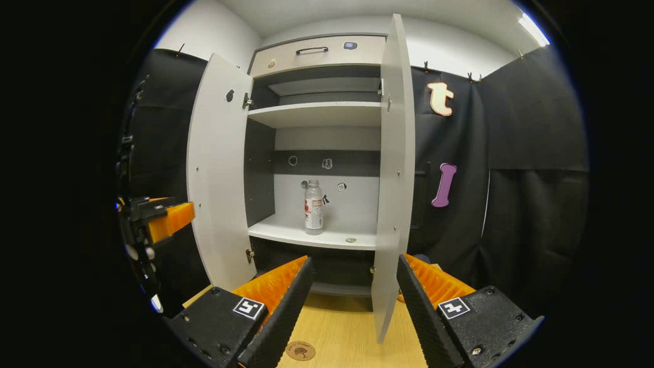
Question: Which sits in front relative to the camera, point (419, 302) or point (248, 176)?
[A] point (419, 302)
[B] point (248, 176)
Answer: [A] point (419, 302)

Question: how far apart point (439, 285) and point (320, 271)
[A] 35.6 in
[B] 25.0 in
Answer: [B] 25.0 in

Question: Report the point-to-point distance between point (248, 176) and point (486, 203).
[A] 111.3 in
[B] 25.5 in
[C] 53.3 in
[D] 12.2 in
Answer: [C] 53.3 in

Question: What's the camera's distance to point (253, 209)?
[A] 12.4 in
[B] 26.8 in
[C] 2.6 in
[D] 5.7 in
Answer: [B] 26.8 in

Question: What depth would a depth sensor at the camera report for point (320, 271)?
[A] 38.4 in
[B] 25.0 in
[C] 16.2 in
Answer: [B] 25.0 in

